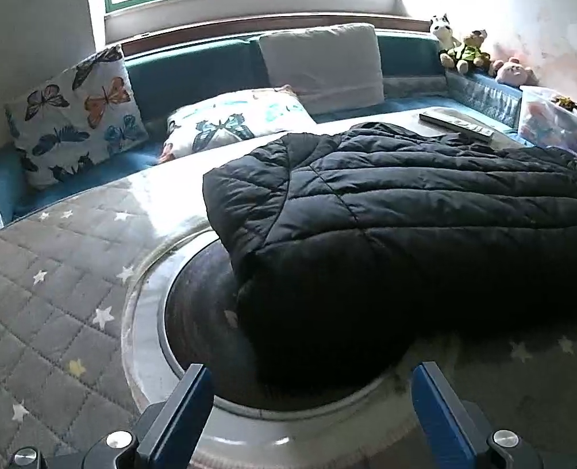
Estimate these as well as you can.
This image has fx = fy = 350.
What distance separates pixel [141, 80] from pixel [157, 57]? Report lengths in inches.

The distance is about 5.3 in.

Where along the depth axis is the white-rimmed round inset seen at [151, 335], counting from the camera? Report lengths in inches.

It's roughly 10.2 in from the lens.

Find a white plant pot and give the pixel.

I can't see the white plant pot here.

